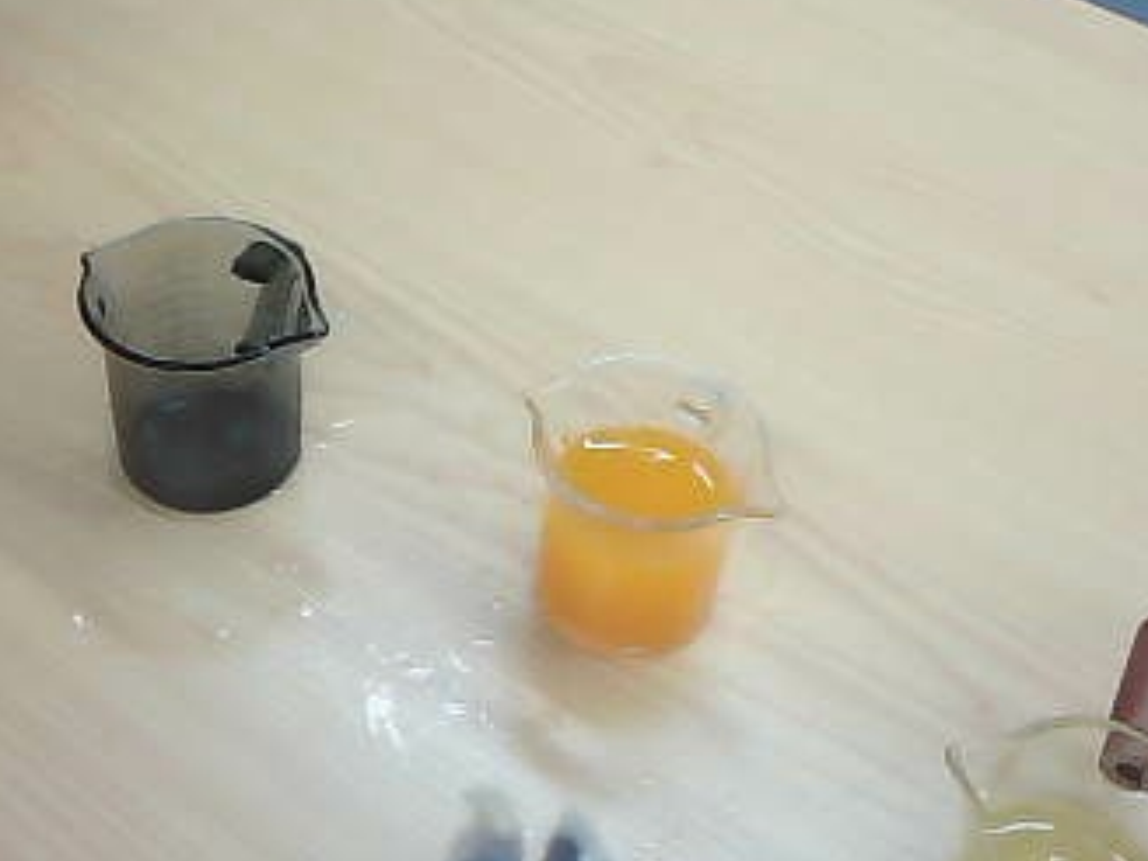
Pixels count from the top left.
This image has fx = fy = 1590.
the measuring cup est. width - 5.7 cm
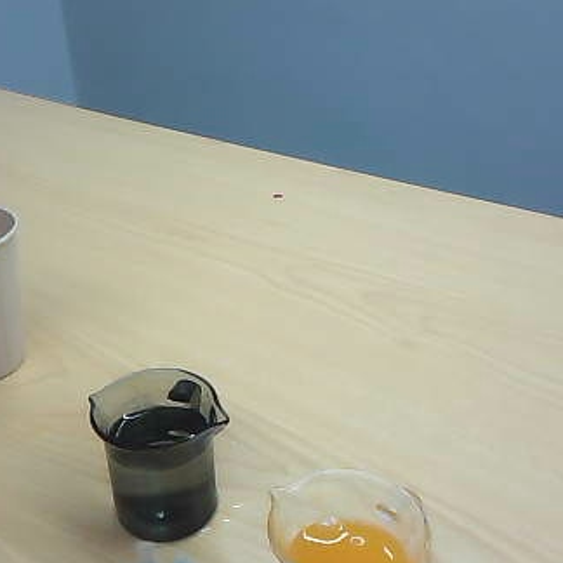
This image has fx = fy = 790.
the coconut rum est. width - 4.6 cm
